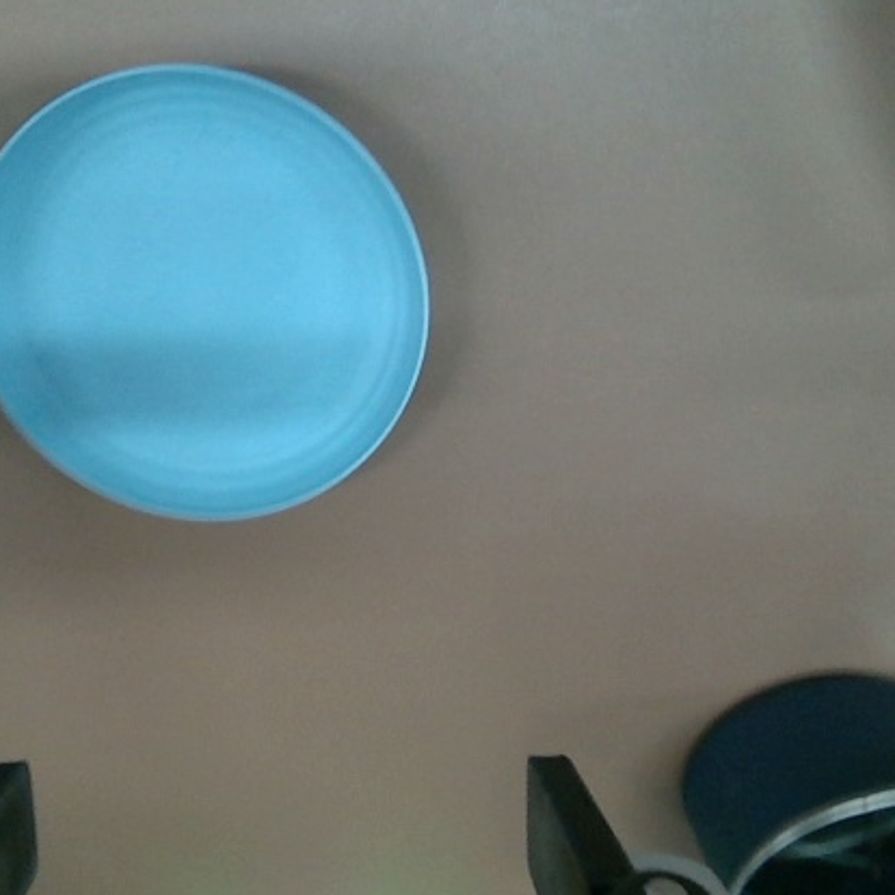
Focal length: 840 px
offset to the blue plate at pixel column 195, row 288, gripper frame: Left: 5.1 cm / up: 11.3 cm / forward: 22.9 cm
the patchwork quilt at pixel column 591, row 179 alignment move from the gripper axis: Patchwork quilt not visible
